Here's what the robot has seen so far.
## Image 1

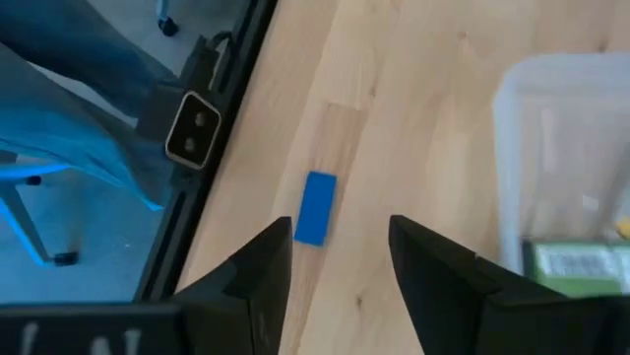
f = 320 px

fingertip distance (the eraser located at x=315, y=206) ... 10.7 centimetres
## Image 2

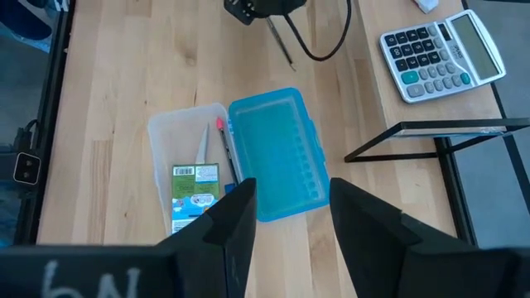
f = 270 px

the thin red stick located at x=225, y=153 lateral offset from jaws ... 7.9 centimetres to the left
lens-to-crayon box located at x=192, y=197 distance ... 40.9 centimetres
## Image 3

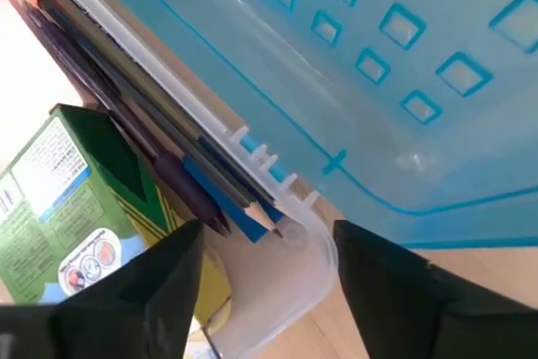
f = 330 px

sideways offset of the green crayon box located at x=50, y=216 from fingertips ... 8.4 centimetres to the left
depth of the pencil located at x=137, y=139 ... 13.9 centimetres
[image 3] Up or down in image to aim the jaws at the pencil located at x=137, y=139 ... Up
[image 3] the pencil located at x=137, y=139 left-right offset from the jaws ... 5.5 centimetres to the left
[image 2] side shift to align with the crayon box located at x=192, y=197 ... 12.0 centimetres to the left
